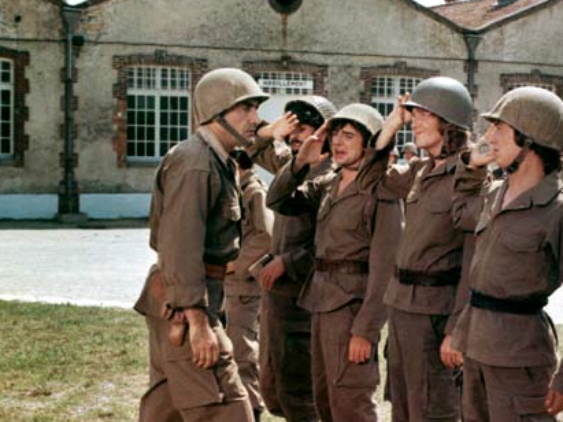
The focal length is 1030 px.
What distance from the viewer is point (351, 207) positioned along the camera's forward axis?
17.7ft

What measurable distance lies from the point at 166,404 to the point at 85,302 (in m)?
7.51

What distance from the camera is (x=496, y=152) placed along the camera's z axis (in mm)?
4237

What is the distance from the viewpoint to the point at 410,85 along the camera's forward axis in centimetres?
2878

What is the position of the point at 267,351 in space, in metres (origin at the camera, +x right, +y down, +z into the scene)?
(-0.08, 0.82, 6.05)

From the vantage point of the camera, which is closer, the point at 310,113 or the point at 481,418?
the point at 481,418

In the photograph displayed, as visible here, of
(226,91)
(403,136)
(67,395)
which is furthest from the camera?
(403,136)

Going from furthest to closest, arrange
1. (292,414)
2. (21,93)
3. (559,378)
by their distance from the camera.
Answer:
(21,93) → (292,414) → (559,378)

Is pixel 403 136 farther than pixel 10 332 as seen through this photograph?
Yes

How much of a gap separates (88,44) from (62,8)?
1.04 meters

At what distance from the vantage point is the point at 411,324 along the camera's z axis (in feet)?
16.1

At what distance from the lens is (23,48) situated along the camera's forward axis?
25.4m

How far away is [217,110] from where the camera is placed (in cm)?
472

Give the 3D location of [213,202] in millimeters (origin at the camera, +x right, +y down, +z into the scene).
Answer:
(-299, -39, 4527)

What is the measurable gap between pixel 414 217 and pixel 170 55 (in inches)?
868

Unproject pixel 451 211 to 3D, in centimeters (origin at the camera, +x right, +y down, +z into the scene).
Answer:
(81, 0, 487)

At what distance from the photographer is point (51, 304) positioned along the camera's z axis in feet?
38.0

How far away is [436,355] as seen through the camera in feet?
16.0

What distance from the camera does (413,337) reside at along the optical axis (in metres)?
4.91

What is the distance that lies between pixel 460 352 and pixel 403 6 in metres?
24.9

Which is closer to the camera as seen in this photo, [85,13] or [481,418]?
[481,418]

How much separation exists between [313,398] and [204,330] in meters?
1.79

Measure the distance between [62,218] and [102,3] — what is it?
17.7 feet
